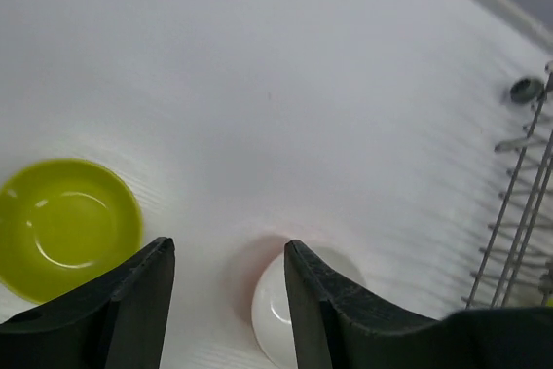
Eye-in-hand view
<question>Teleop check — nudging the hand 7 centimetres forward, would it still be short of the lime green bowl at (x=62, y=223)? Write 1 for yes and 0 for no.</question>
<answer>1</answer>
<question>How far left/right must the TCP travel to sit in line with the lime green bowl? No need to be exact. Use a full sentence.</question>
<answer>Measured sideways from the fingers, the position of the lime green bowl is 15 centimetres left.</answer>
